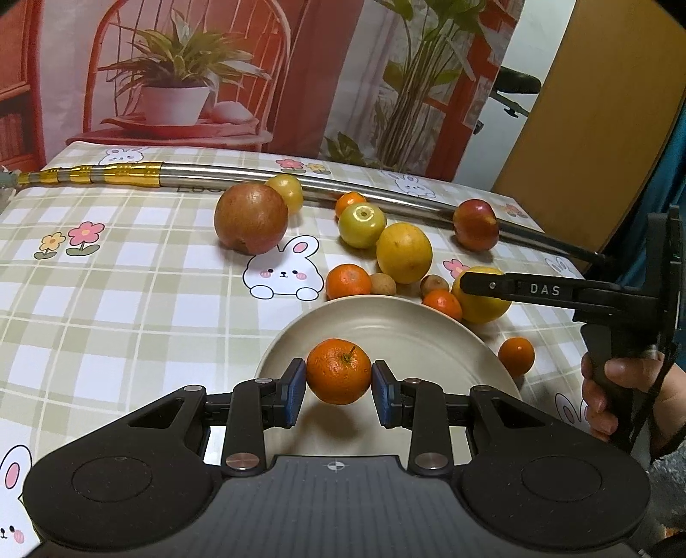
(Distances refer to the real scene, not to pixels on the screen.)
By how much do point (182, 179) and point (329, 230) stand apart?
0.181 m

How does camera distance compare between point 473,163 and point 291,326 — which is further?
point 473,163

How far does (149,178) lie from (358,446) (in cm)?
34.4

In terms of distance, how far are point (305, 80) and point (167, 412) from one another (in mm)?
652

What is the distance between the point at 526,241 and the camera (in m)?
0.464

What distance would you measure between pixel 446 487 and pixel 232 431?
0.170 ft

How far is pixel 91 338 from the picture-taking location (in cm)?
17.8

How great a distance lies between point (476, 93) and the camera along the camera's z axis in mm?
632

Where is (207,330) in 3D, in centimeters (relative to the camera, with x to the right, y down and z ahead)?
(-9.3, 2.9, 21.6)

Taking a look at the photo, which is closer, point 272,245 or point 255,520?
point 255,520

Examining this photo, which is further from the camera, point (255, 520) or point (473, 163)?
point (473, 163)

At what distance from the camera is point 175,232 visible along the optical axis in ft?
0.912

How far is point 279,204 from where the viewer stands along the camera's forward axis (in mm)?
266

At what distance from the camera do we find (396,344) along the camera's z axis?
9.52 inches

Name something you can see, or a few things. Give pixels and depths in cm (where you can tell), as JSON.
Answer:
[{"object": "green apple", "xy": [361, 225], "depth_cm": 30.7}, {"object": "small stemmed tangerine", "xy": [336, 370], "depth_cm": 14.5}, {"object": "long metal pole", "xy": [257, 176]}, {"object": "brown-red round fruit", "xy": [250, 219], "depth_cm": 24.9}, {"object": "red apple", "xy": [475, 224], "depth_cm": 36.2}, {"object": "cream plate", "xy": [412, 326], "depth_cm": 25.1}]

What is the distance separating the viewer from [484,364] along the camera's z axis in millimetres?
234

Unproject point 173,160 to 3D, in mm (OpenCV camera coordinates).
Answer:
(-226, -179, 378)

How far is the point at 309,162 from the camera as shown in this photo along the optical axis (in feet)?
1.546
